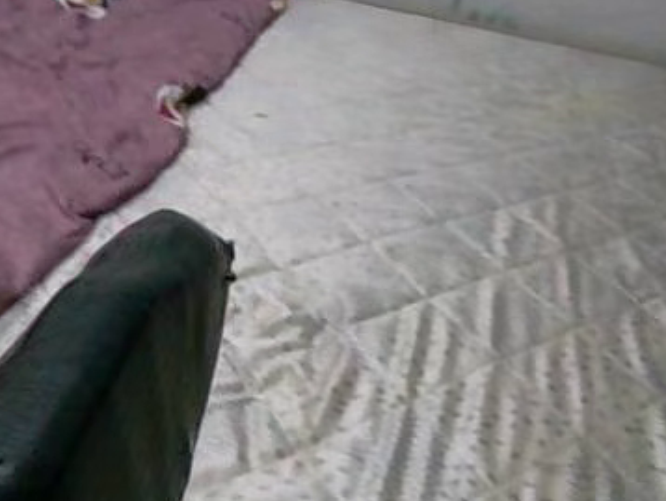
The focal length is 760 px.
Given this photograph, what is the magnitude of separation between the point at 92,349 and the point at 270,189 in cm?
74.6

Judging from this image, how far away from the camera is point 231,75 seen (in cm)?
102.7

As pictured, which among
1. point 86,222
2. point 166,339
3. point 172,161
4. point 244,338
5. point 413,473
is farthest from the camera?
point 172,161

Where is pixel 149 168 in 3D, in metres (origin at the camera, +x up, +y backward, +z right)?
(0.086, -0.805, -0.188)

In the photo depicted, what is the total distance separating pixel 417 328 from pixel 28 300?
31.9 cm

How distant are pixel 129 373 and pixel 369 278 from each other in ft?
2.09

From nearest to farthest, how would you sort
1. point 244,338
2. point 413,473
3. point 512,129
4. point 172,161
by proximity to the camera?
point 413,473 → point 244,338 → point 172,161 → point 512,129

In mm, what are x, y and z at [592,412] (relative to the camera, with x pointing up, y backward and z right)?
(-130, -590, 209)

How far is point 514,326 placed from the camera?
2.184 feet

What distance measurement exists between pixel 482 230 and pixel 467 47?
541mm

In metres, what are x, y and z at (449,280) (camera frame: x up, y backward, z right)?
(-0.028, -0.712, 0.112)

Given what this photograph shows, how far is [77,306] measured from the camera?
0.239ft

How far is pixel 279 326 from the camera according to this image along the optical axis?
64.1cm

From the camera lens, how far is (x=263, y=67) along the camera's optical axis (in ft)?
3.46

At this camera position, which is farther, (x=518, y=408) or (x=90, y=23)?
(x=90, y=23)

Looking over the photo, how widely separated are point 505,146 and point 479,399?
447 millimetres

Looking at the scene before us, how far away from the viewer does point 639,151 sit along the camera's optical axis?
0.98 m

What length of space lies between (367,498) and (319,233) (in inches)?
11.96

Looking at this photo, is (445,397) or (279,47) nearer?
(445,397)

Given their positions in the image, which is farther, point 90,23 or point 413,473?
point 90,23

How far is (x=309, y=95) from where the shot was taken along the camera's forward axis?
100.1cm

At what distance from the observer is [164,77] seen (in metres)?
0.94

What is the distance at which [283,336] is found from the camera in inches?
24.85
